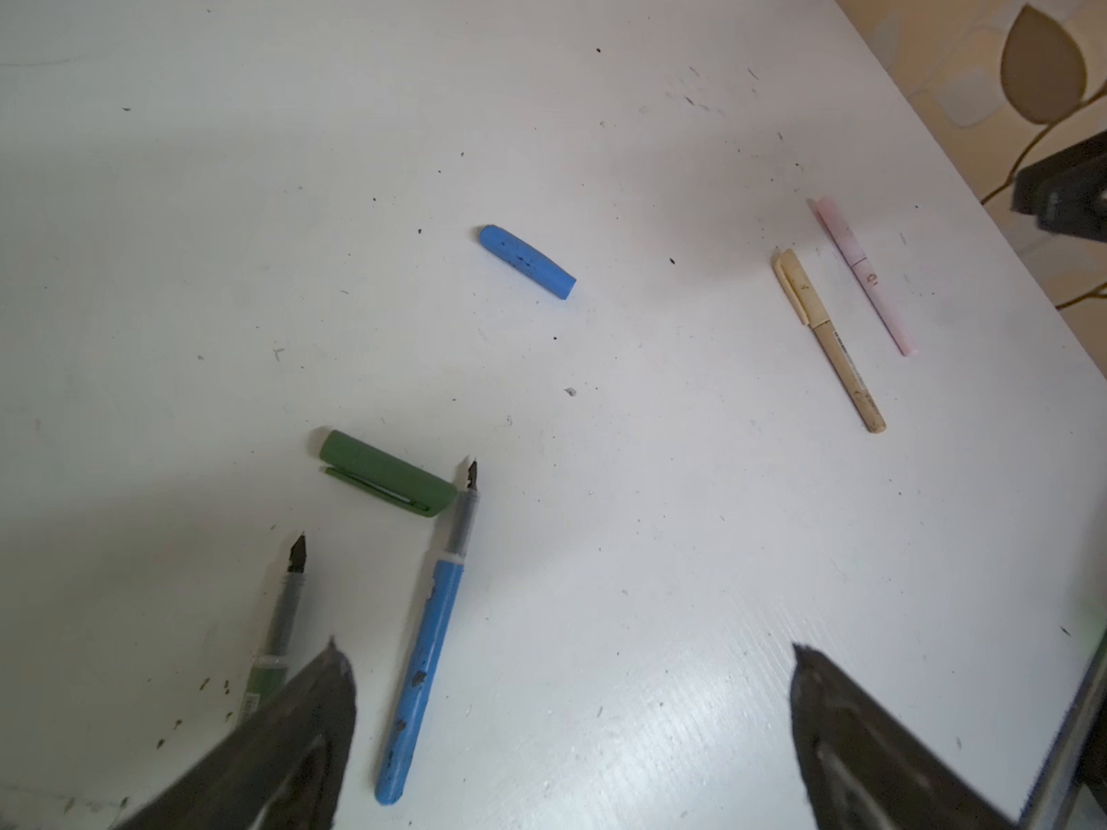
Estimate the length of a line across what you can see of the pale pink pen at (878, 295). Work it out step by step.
Real span ≈ 13.8 cm
Edges: (820, 199), (913, 353)
Span in the image = √((913 - 820)² + (353 - 199)²) = 180 px
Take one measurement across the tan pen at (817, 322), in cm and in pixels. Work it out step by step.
Real span ≈ 13.5 cm
Edges: (780, 255), (879, 432)
Span in the image = √((879 - 780)² + (432 - 255)²) = 203 px
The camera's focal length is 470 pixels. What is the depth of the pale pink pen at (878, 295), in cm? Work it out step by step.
Depth = focal length · real span / span in the image = 470 · 13.8 / 180 = 36.0 cm
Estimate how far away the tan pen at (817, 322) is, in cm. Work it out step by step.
Depth = focal length · real span / span in the image = 470 · 13.5 / 203 = 31.3 cm
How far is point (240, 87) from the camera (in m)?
0.247
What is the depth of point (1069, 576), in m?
0.349
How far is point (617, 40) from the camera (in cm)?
37.2
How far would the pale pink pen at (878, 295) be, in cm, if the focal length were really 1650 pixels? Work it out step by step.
Depth = focal length · real span / span in the image = 1650 · 13.8 / 180 = 126.5 cm
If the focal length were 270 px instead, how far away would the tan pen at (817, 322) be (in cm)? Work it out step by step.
Depth = focal length · real span / span in the image = 270 · 13.5 / 203 = 18.0 cm
